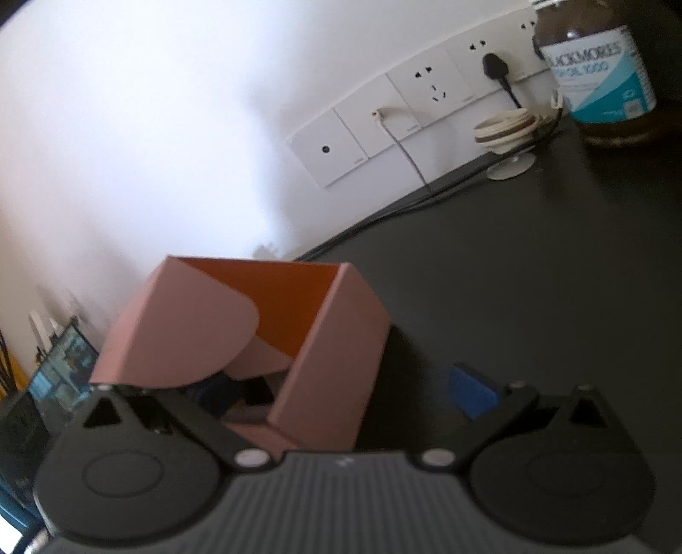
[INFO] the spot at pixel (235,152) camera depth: 437 mm
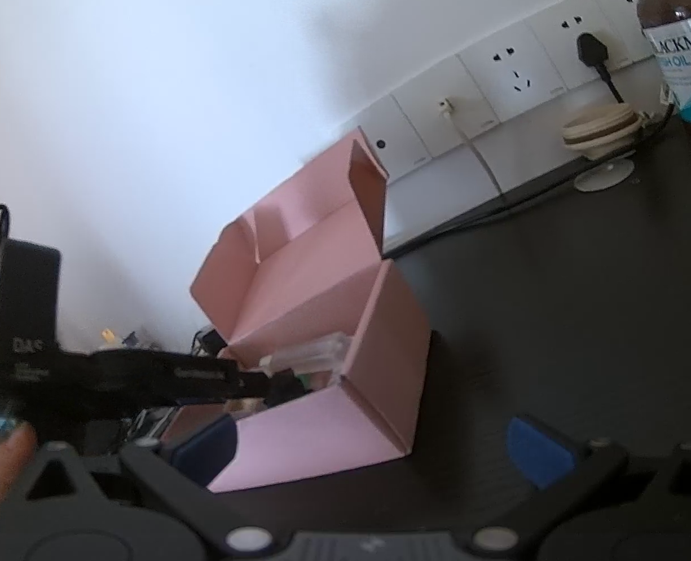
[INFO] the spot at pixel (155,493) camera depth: 65 mm
